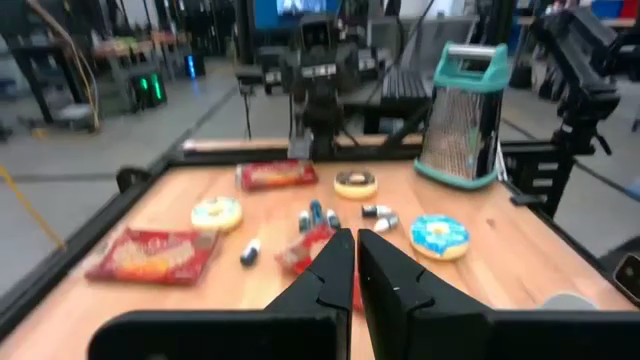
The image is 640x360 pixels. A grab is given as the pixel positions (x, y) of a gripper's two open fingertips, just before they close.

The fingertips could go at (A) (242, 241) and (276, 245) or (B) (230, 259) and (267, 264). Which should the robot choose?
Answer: B

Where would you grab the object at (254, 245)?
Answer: [[233, 274], [268, 239]]

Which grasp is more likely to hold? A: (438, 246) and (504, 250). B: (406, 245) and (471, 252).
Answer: B

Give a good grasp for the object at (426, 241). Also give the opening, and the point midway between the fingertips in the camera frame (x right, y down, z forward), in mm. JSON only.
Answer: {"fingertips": [[407, 235], [470, 249]], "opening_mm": 90, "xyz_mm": [170, 87, 476]}

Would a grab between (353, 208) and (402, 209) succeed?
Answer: No

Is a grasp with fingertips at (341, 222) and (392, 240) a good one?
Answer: No

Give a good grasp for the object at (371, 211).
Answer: [[356, 209], [404, 226]]

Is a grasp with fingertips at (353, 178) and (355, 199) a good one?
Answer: Yes

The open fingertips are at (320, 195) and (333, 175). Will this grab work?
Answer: No

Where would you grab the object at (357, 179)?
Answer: [[332, 187], [378, 188]]

